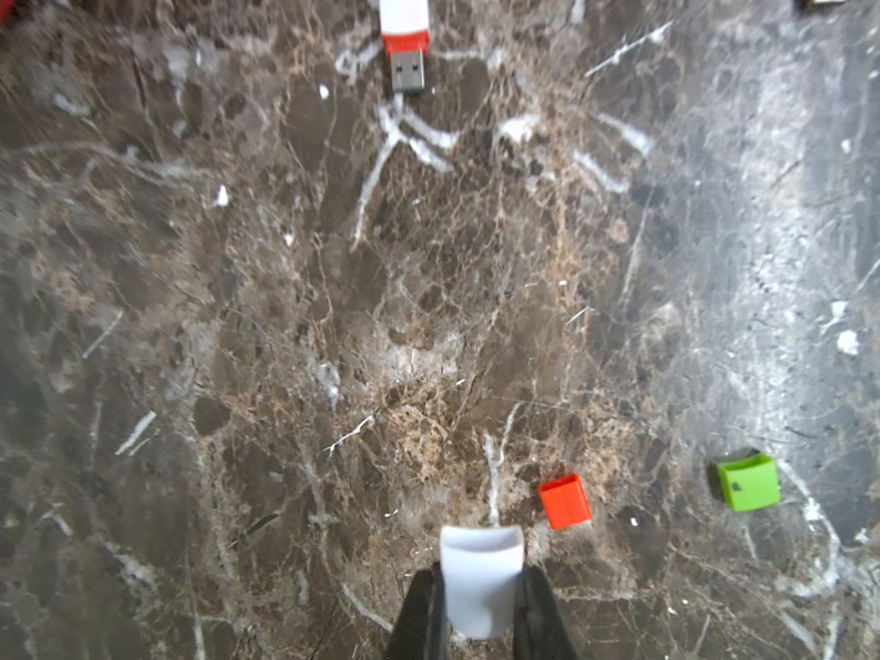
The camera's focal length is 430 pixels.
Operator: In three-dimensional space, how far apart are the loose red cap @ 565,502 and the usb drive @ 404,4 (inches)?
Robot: Roughly 7.3 in.
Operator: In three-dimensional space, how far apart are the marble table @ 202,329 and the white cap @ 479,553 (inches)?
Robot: Roughly 6.1 in.
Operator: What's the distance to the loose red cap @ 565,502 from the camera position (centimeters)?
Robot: Maybe 17.2 cm.
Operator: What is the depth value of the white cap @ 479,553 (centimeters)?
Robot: Roughly 8.9 cm from the viewpoint.
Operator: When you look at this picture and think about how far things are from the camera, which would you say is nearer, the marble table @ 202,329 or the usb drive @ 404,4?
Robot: The usb drive is in front.
